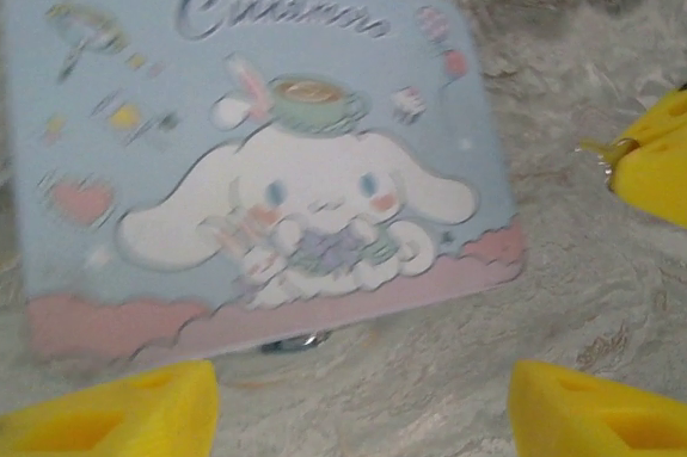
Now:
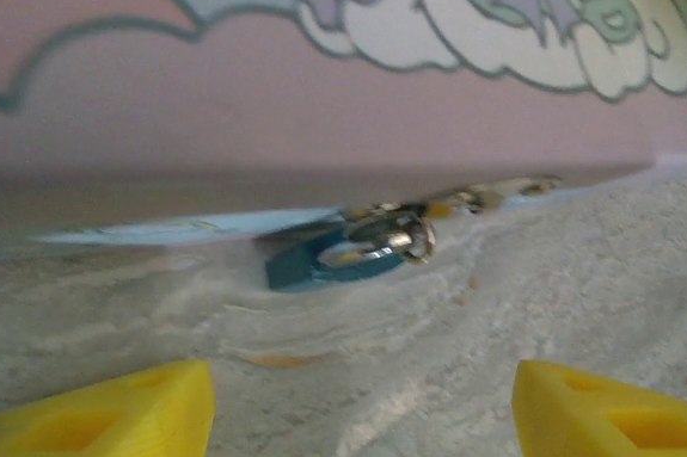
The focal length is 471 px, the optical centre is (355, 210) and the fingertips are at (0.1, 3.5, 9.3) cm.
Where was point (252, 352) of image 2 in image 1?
[235, 380]
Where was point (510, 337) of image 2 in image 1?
[401, 364]
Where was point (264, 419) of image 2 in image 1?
[244, 415]
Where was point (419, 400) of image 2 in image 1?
[337, 404]
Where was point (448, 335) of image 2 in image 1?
[356, 366]
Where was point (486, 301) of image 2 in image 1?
[384, 344]
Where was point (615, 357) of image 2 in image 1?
[487, 374]
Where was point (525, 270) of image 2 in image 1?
[413, 322]
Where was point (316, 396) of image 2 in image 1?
[273, 403]
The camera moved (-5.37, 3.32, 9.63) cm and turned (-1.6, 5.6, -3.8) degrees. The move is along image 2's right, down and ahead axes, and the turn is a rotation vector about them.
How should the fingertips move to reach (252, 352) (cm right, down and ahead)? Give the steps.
Match in image 1: (235, 380)
Lens distortion: small
Corrected for the turn = (235, 380) rotated by (1.6, -5.6, 3.8) degrees = (175, 360)
Disparity in x = 175 − 252 = -77 px
Pixels from centre = 175 − 355 = -180 px
Depth = (focal length × move right − pixels from centre × move ahead) / disparity = (471 × (-5.37) − (-180) × 9.63) / (-77) = (-2529.27 − (-1733.4)) / (-77) = -795.87 / (-77) = 10.3 cm
Right of the camera = (x − centre x) × depth / focal length = (252 − 355) × 10.3 / 471 = -2.3 cm
Down from the camera = (y − centre y) × depth / focal length = (352 − 210) × 10.3 / 471 = 3.1 cm
From the fingertips = (right, down, depth) − fingertips = (-2.3, 3.1, 10.3) − (0.1, 3.5, 9.3) = (-2.4, -0.4, 1.0) cm
Between the fingers? maybe
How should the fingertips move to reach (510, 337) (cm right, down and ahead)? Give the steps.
Match in image 1: (401, 364)
Lens distortion: small
Corrected for the turn = (401, 364) rotated by (1.6, -5.6, 3.8) degrees = (345, 350)
Disparity in x = 345 − 510 = -165 px
Pixels from centre = 345 − 355 = -10 px
Depth = (focal length × move right − pixels from centre × move ahead) / disparity = (471 × (-5.37) − (-10) × 9.63) / (-165) = (-2529.27 − (-96.3)) / (-165) = -2432.97 / (-165) = 14.7 cm
Right of the camera = (x − centre x) × depth / focal length = (510 − 355) × 14.7 / 471 = 4.8 cm
Down from the camera = (y − centre y) × depth / focal length = (337 − 210) × 14.7 / 471 = 4.0 cm
From the fingertips = (right, down, depth) − fingertips = (4.8, 4.0, 14.7) − (0.1, 3.5, 9.3) = (4.7, 0.5, 5.4) cm
Between the fingers? no
